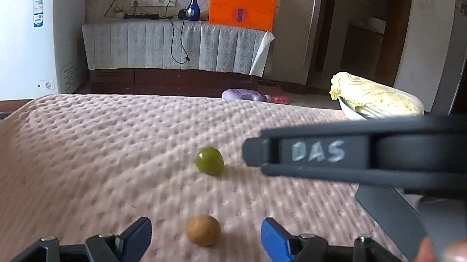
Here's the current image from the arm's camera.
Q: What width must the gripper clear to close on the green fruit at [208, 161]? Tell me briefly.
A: Close to 29 mm.
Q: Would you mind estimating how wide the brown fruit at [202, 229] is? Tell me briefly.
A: I'd say 25 mm.
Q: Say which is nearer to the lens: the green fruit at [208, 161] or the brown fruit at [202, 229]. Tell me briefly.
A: the brown fruit
